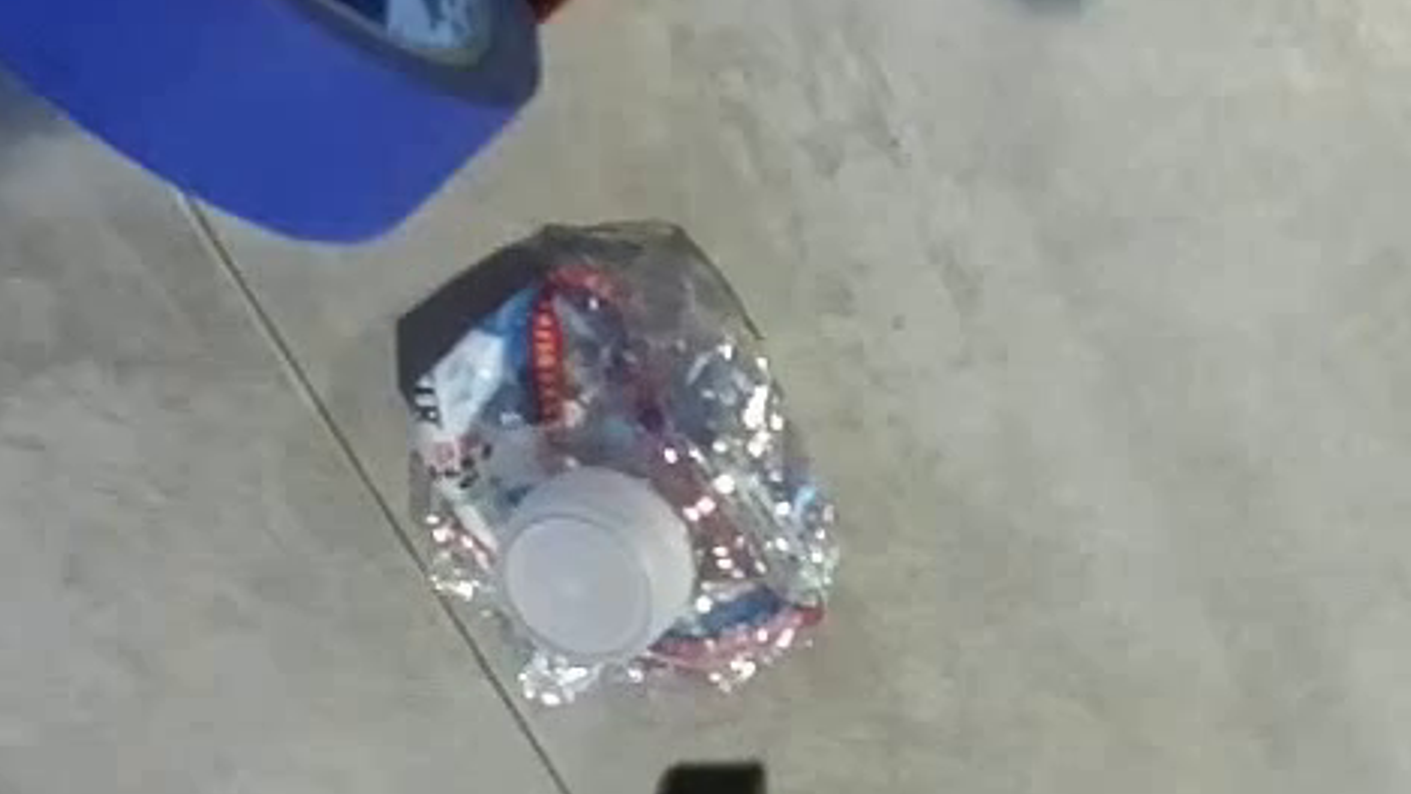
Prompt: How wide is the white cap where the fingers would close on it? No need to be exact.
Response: 0.03 metres

